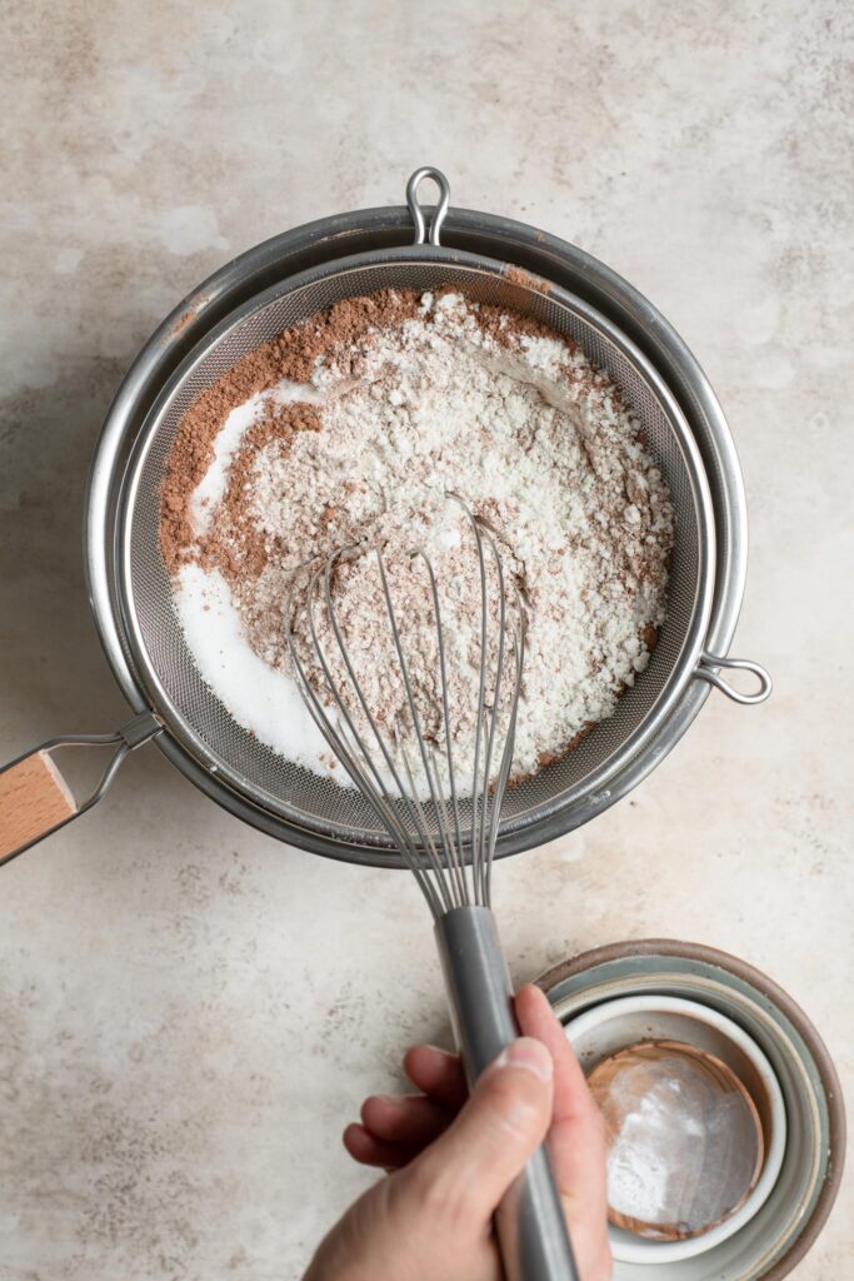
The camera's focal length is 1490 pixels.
The sieve hanging loop near (x=419, y=209) width? Reply in plain English.
About 1.3 cm.

How long is the sieve hanging loop near (x=419, y=209) in reality? Reply in plain English.
Somewhere around 2.5 cm.

Does the width of the wire mesh screen near (x=206, y=707) exceed 11 cm?
Yes

